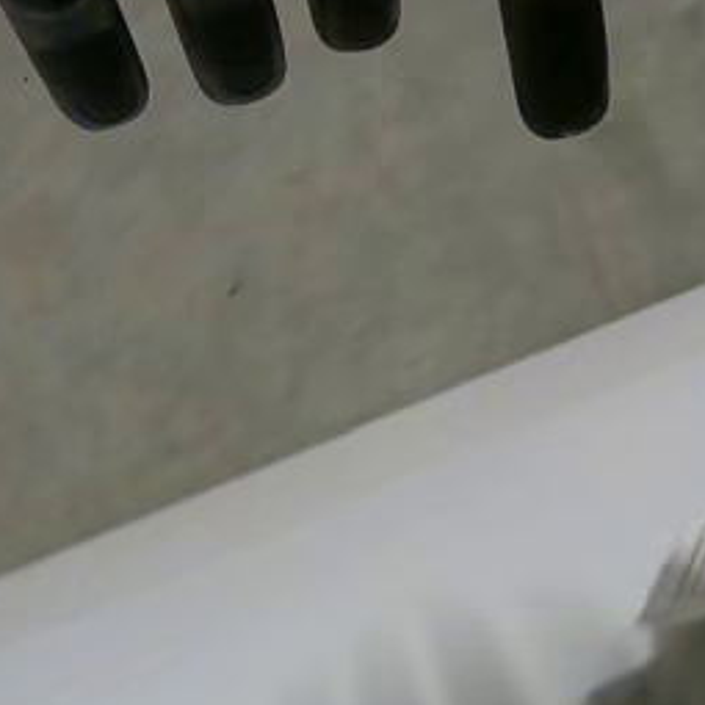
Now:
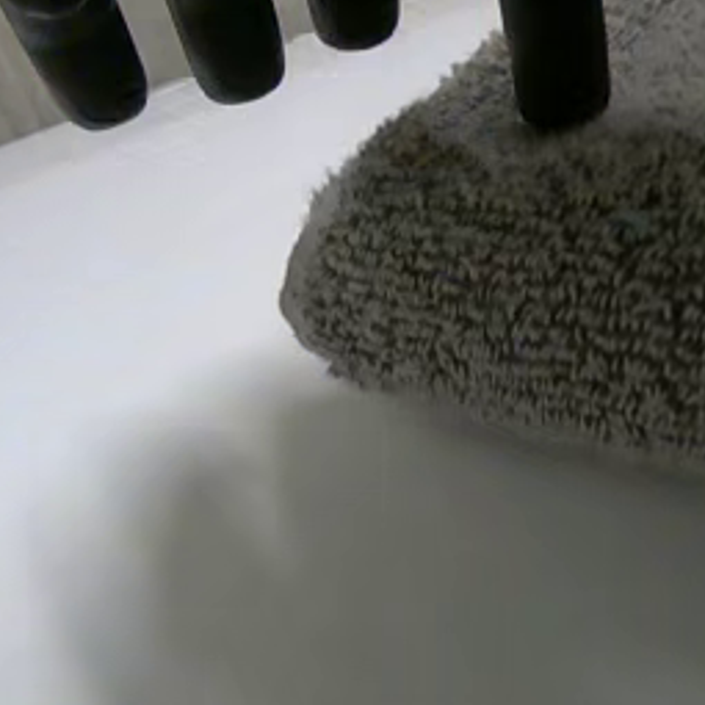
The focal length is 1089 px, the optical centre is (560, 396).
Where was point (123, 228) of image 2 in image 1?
out of view
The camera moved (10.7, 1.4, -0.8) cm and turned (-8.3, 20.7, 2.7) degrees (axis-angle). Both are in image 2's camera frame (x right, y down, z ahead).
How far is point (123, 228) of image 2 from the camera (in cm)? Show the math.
Same point in image 1: out of view, so can't triangulate
Depth by eye ≈ 47.3 cm
